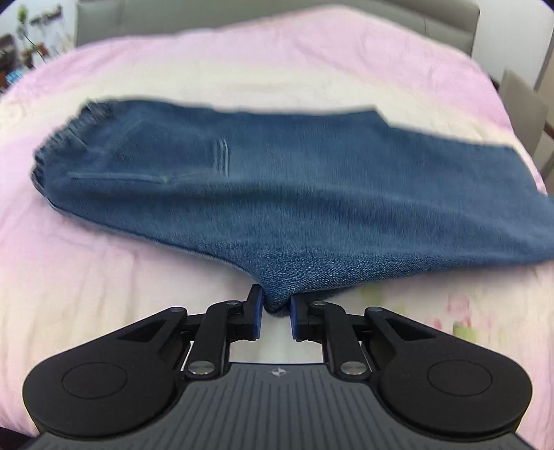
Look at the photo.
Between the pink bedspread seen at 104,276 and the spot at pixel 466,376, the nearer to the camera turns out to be the spot at pixel 466,376.
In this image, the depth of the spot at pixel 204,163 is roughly 22.8 cm.
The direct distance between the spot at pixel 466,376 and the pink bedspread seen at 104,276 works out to 23.3 cm.
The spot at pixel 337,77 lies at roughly 44.0 cm from the camera.
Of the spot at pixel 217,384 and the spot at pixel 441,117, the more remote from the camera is the spot at pixel 441,117.
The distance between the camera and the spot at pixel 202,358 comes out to 6.4 cm.
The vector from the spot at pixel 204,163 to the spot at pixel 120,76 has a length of 44.2 cm.
